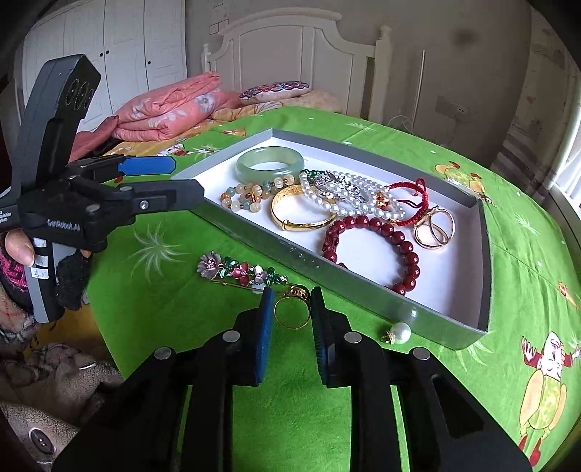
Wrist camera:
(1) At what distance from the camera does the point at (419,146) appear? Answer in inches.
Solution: 14.4 in
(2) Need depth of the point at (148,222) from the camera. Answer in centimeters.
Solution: 20.0 cm
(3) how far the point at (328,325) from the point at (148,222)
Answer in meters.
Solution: 0.207 m
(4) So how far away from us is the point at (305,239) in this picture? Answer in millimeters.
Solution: 179 mm
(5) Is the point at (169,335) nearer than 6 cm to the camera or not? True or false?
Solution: false
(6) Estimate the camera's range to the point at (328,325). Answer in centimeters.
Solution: 8.8 cm
